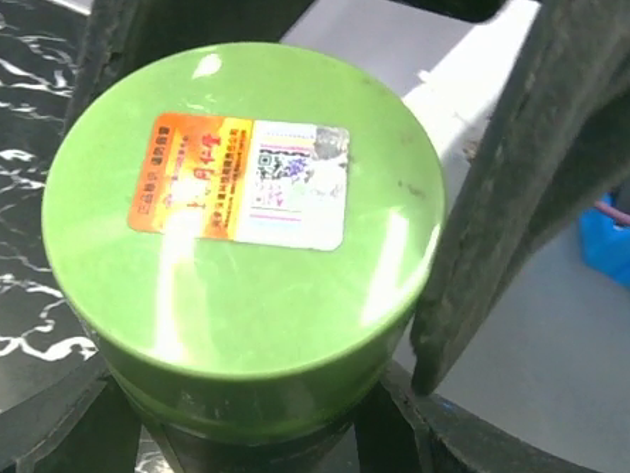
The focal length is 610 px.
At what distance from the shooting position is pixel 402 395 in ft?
0.35

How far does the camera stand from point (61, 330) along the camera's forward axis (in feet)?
1.44

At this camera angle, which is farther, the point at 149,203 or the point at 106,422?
the point at 106,422

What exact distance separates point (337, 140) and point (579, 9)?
2.9 cm

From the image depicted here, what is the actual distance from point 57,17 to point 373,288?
0.66m

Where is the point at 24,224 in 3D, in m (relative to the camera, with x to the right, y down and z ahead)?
(-0.234, -0.010, 0.475)

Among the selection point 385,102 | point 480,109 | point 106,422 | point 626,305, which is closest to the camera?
point 385,102

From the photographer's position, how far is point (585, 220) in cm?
80.7

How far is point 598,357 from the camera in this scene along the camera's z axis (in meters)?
0.70

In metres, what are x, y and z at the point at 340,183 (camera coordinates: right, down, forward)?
(0.003, -0.006, 0.076)

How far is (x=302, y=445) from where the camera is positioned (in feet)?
0.30

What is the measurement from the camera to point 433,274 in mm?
73

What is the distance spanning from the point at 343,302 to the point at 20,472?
43mm

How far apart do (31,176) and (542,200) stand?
49.7 cm

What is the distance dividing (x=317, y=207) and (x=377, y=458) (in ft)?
0.21

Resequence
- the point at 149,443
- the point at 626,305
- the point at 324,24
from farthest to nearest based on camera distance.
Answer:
the point at 626,305, the point at 324,24, the point at 149,443

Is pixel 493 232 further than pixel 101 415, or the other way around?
pixel 101 415

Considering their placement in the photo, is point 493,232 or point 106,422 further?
point 106,422

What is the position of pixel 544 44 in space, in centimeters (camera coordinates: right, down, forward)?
(2.4, -2.0, 6.8)

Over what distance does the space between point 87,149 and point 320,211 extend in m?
0.03

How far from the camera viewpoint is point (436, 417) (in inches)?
3.81

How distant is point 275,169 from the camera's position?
7.6cm

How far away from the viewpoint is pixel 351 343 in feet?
0.21
